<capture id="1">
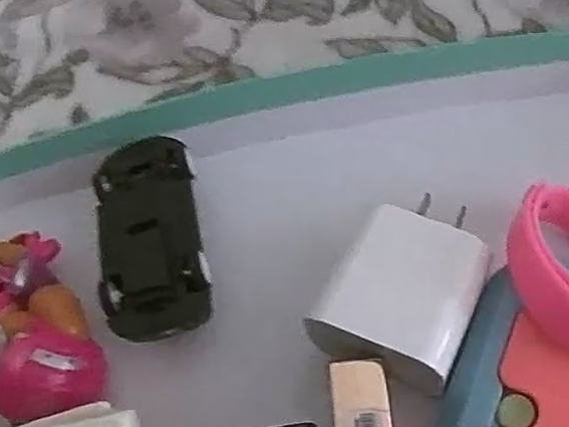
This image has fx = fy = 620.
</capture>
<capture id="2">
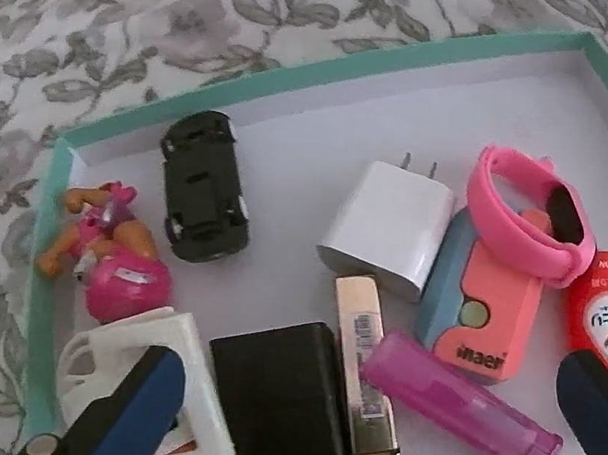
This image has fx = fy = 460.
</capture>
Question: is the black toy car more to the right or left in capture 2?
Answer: Left.

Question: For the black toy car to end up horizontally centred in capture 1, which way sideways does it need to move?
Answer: Right.

